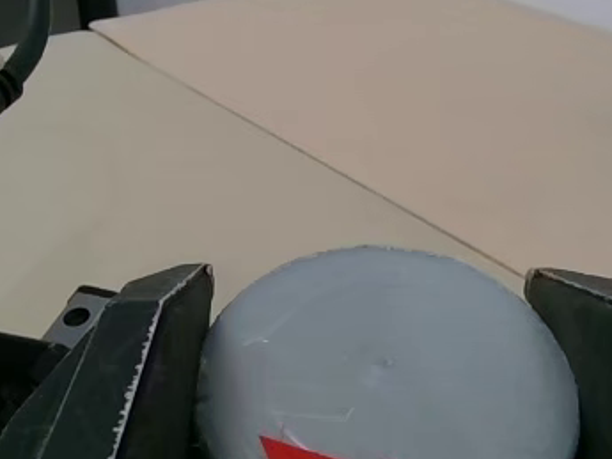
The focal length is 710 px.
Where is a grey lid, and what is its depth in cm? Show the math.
Position in the image: (364, 357)
Opposite edges: (197, 419), (577, 419)
Size in the image = 577 - 197 = 380 px
Actual size: about 4.3 cm
Distance from the camera = focal length * actual size / size in the image = 710 * 4.3 / 380 = 8.0 cm
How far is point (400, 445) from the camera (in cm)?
7.4
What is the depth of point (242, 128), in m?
0.489
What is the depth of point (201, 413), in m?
0.079
